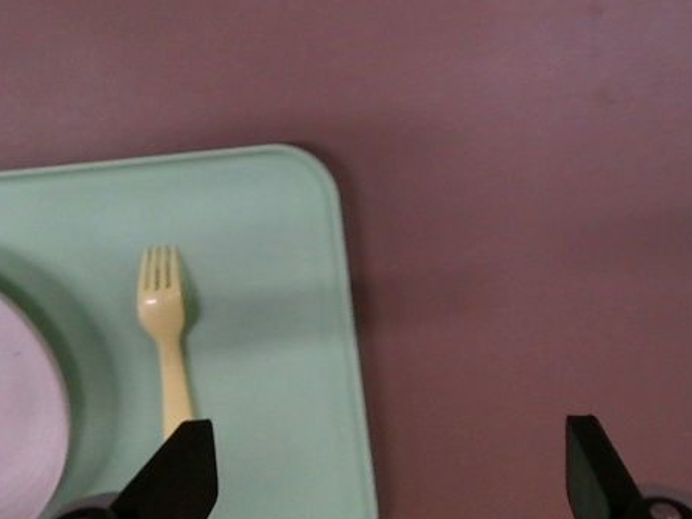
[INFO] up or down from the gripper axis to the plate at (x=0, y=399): down
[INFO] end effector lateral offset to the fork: left: 14.5 centimeters
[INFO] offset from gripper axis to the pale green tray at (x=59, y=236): left: 20.0 centimeters, up: 2.3 centimeters
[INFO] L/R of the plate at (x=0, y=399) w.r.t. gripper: left
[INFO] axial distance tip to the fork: 18.0 centimeters
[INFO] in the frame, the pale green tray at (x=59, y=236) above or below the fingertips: above
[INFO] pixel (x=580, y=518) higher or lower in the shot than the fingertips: lower
